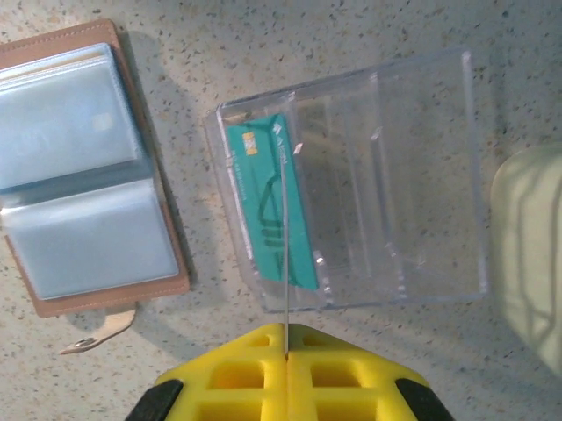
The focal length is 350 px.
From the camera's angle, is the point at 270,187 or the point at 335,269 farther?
the point at 335,269

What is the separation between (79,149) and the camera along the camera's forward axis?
0.189 meters

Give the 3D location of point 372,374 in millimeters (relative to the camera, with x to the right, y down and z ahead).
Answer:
(17, 30, 64)

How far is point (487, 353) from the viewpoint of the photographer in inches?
8.79

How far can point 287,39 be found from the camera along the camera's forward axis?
18.3 centimetres

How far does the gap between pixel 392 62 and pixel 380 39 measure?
14mm

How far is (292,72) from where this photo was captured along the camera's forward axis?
0.187m

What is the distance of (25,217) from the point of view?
0.662 ft

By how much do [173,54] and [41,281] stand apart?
16.0 centimetres

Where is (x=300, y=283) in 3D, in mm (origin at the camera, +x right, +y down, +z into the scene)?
(9, 35, 173)

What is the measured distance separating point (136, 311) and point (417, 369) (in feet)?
0.627

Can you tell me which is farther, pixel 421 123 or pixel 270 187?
pixel 421 123

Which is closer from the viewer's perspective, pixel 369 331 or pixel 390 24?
pixel 390 24

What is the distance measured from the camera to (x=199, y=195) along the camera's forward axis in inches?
8.08

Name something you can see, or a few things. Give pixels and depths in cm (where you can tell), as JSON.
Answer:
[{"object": "teal card", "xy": [268, 202], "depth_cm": 17.2}, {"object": "cream knife block", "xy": [531, 246], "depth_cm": 17.1}, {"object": "clear plastic box", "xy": [351, 184]}]

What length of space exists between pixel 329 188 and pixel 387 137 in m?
0.043

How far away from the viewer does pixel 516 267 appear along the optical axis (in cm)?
18.5

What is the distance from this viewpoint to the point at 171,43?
0.608 ft
